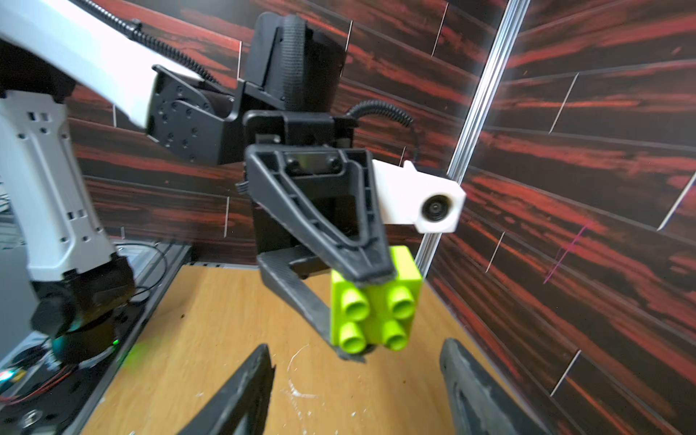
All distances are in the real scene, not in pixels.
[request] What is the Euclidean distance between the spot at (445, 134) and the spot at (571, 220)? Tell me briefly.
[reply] Roughly 15.5 inches in a straight line.
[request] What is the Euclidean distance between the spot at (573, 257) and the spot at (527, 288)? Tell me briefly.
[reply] Roughly 4.3 inches in a straight line.
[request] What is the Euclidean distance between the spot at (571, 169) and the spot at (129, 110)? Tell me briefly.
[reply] Roughly 27.5 inches in a straight line.
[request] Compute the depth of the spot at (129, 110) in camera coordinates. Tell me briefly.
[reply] Around 8.2 inches.
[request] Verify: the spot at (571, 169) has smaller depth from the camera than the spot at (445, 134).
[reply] yes
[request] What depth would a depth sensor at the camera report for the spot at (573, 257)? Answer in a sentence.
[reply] The spot at (573, 257) sits about 18.5 inches away.
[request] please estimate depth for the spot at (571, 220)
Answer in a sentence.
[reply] Its depth is about 19.0 inches.
